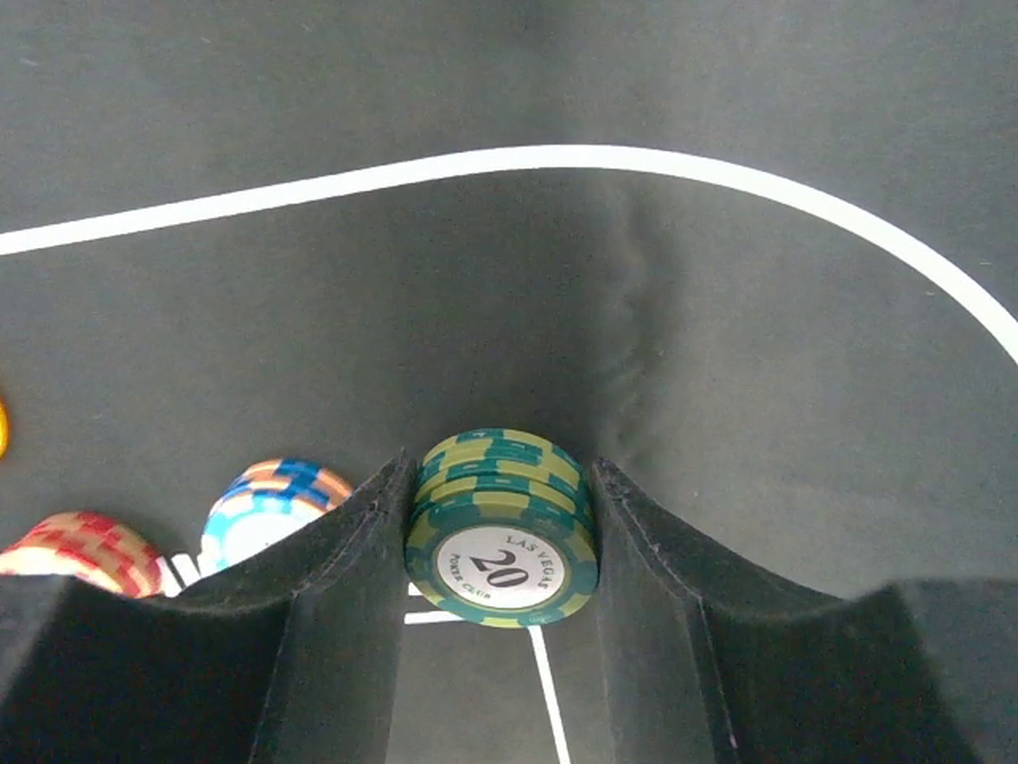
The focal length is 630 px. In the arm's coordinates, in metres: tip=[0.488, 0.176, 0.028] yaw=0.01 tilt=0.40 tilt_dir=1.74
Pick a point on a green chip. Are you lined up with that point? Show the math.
Green chip: at (500, 557)
Going straight down, the gripper lands at: (503, 471)
Gap right in the picture ≈ 0.002 m
Gap up in the picture ≈ 0.001 m
Picture right, in the arm's axes = (cos(yaw), sin(yaw)) = (cos(0.01), sin(0.01)) = (1.000, 0.010)
Picture up, in the arm's axes = (-sin(yaw), cos(yaw)) = (-0.010, 1.000)
Move = gap right * picture right + gap up * picture up = 0.002 * (1.000, 0.010) + 0.001 * (-0.010, 1.000) = (0.002, 0.001) m
Goal = tip + move = (0.488, 0.176) + (0.002, 0.001) = (0.490, 0.177) m
Distance to move = sqrt(0.002^2 + 0.001^2) = 0.002 m
Lined up (within 0.02 m)? 0.002 < 0.02, so yes
